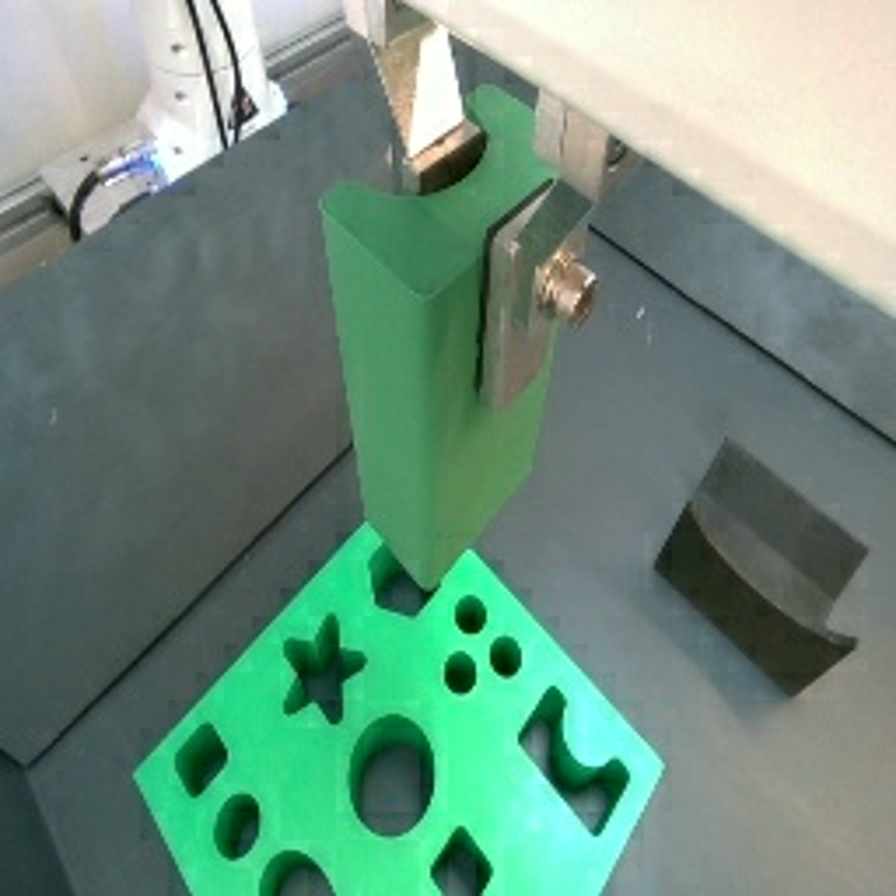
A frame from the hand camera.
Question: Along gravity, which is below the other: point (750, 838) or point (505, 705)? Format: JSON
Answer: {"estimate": "point (750, 838)"}

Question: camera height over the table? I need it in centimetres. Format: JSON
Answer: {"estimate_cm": 39.8}

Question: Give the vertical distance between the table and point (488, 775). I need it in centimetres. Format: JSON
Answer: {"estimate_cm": 4.7}

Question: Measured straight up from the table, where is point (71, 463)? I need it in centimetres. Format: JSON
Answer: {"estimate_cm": 10.7}

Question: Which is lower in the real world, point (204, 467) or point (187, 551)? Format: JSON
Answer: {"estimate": "point (187, 551)"}

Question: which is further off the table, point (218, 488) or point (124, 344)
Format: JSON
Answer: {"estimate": "point (124, 344)"}

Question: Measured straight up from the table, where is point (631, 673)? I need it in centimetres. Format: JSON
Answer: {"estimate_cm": 0.0}

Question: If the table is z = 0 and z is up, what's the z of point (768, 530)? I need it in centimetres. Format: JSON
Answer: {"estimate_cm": 1.7}

